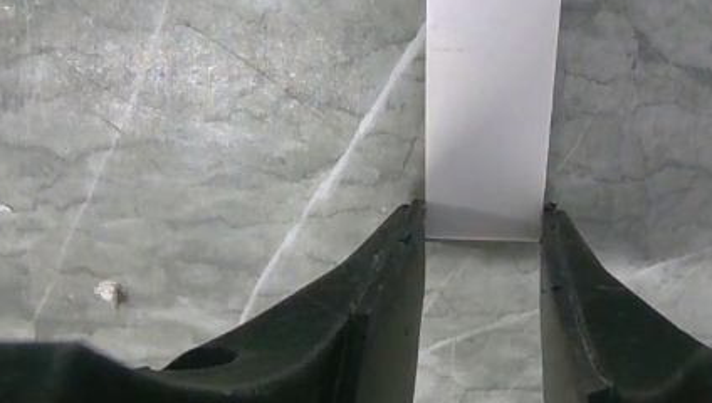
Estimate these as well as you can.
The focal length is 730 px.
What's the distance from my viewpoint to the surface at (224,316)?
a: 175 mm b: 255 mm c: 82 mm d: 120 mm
a
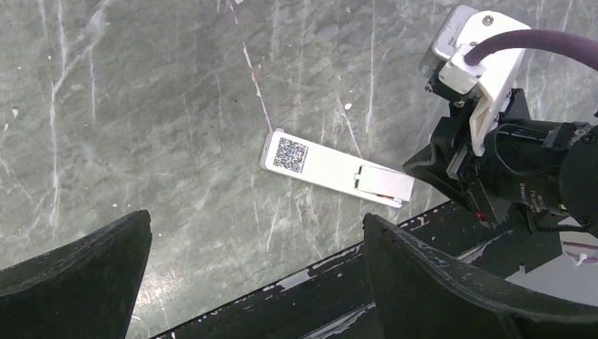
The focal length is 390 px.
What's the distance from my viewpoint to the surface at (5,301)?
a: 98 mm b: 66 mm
b
